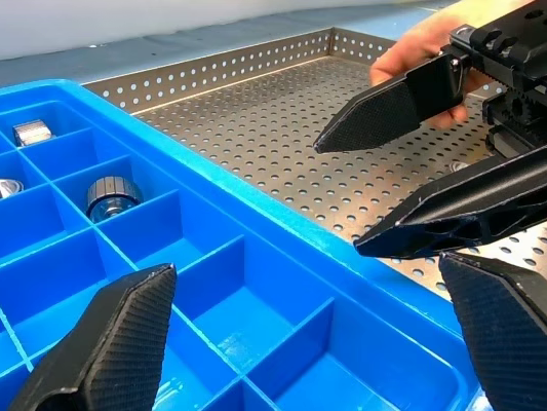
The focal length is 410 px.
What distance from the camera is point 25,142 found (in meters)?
0.28

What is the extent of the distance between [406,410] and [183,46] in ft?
1.94

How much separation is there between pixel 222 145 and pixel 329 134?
18.6 cm

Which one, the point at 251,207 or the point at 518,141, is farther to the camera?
the point at 251,207

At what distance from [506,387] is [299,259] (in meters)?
0.10

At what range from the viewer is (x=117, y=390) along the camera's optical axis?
2.65 inches

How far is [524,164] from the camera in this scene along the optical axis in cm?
11.9

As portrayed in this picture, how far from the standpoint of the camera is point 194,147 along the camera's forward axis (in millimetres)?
361

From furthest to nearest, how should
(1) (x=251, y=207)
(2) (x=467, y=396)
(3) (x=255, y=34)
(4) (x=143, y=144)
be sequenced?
(3) (x=255, y=34), (4) (x=143, y=144), (1) (x=251, y=207), (2) (x=467, y=396)

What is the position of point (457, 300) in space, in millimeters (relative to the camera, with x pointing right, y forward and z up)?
(44, 97, -23)

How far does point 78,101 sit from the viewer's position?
0.29 metres

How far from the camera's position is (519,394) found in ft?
0.24

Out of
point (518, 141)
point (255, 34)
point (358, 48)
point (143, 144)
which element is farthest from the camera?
point (255, 34)

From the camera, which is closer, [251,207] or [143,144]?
[251,207]

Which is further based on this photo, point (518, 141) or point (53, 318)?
point (53, 318)

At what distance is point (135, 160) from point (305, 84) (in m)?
0.30

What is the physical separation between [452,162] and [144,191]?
25.8cm

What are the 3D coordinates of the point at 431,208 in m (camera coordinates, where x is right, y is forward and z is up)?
(0.048, 0.122, -0.001)

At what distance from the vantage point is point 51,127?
312 mm

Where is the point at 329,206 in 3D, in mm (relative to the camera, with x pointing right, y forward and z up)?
(41, 294, -1)

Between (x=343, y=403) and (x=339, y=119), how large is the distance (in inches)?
4.99

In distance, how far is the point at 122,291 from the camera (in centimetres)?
8.0

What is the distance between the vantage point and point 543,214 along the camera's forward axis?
4.73 inches
